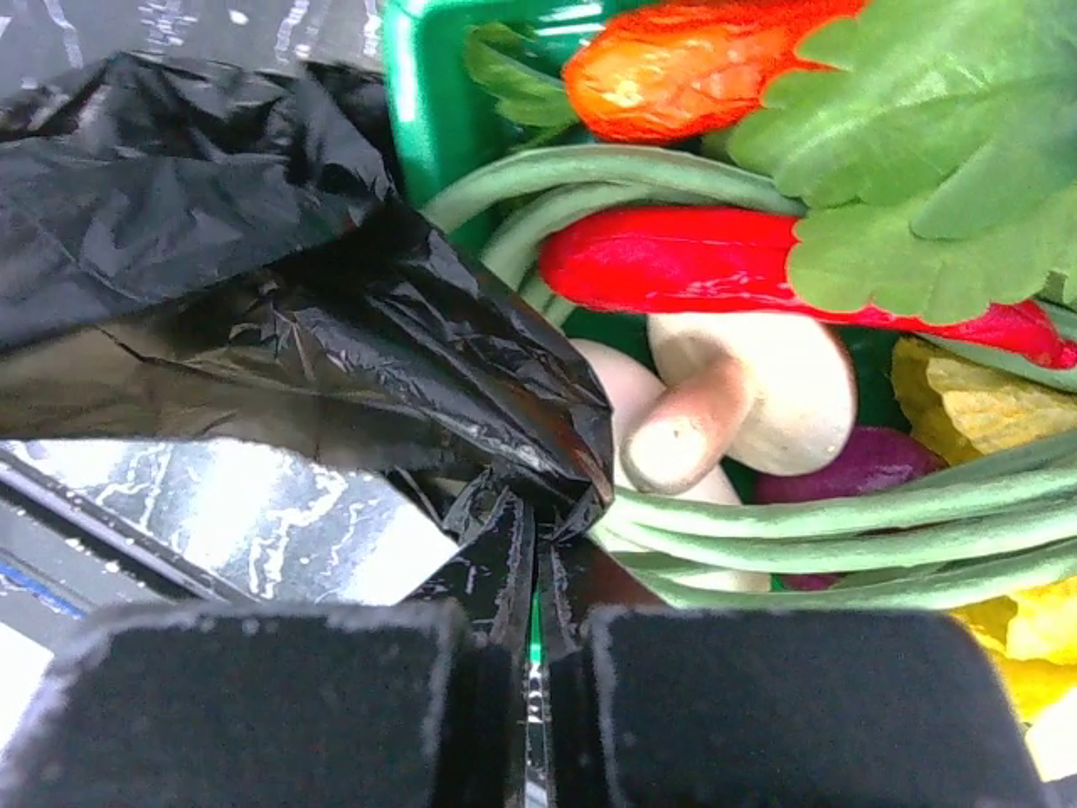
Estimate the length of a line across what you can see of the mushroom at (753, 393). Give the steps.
Physical size ≈ 5.5 cm
Edge pixels: (670, 390), (855, 397)
Size in the image = √((855 - 670)² + (397 - 390)²) = 185 px
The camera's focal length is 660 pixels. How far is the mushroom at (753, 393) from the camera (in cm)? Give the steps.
Depth = focal length · physical size / size in the image = 660 · 5.5 / 185 = 19.6 cm
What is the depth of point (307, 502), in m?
0.35
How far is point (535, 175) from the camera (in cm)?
18.4
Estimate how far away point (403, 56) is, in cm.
17.7
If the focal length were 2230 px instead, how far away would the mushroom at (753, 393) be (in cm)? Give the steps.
Depth = focal length · physical size / size in the image = 2230 · 5.5 / 185 = 66.3 cm
